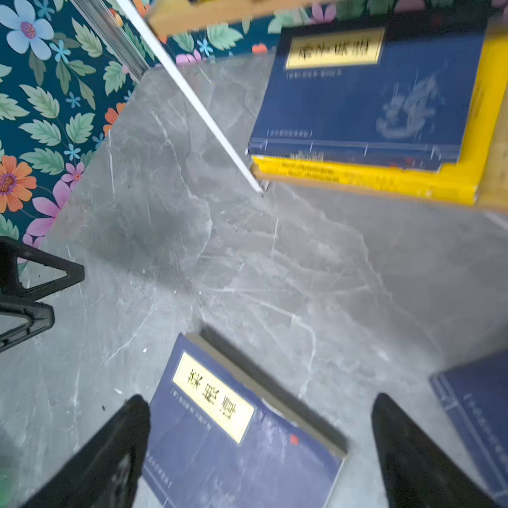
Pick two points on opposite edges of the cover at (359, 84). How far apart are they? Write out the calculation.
True size ≈ 18.1 cm
Endpoints: (269, 77), (471, 93)
Size in the image = √((471 - 269)² + (93 - 77)²) = 203 px
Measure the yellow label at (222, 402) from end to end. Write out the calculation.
True size ≈ 9.0 cm
Endpoints: (179, 362), (247, 426)
Size in the image = √((247 - 179)² + (426 - 362)²) = 93 px
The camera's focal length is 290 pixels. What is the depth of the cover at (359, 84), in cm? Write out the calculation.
Depth = focal length × true size / size in the image = 290 × 18.1 / 203 = 25.9 cm
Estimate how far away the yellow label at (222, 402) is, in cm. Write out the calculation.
Depth = focal length × true size / size in the image = 290 × 9.0 / 93 = 28.1 cm
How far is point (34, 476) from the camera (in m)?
0.344
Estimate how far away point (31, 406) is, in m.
0.391
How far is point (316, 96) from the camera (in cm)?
27.4
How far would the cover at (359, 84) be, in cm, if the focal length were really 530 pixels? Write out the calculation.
Depth = focal length × true size / size in the image = 530 × 18.1 / 203 = 47.3 cm
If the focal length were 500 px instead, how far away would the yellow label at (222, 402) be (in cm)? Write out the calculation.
Depth = focal length × true size / size in the image = 500 × 9.0 / 93 = 48.4 cm
